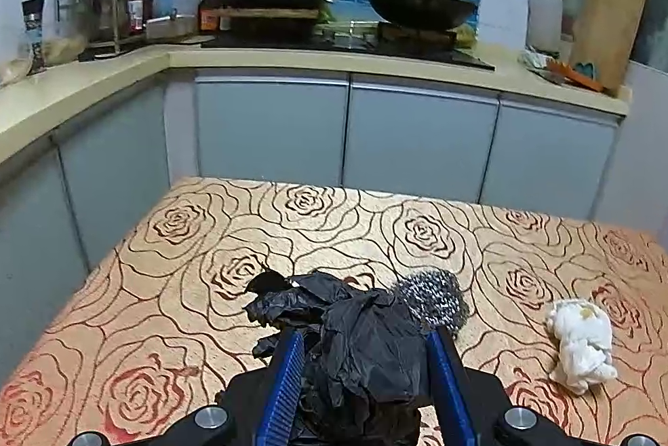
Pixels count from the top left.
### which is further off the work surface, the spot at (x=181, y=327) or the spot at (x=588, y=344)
spot at (x=588, y=344)

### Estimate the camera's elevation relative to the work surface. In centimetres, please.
22.1

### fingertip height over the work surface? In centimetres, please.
12.2

